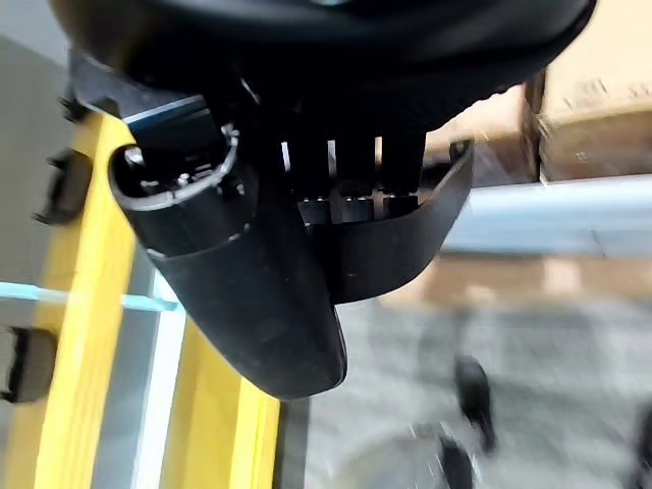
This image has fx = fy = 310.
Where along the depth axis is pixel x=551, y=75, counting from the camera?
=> 26.8 cm
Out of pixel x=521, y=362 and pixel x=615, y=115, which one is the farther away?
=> pixel x=521, y=362
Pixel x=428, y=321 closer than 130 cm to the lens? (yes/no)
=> yes
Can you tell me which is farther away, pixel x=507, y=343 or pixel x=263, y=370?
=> pixel x=507, y=343
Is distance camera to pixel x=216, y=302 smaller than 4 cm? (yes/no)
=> no
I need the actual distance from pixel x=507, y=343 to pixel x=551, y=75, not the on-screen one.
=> 52.0 cm
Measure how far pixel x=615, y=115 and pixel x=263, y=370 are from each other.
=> 31.6 cm
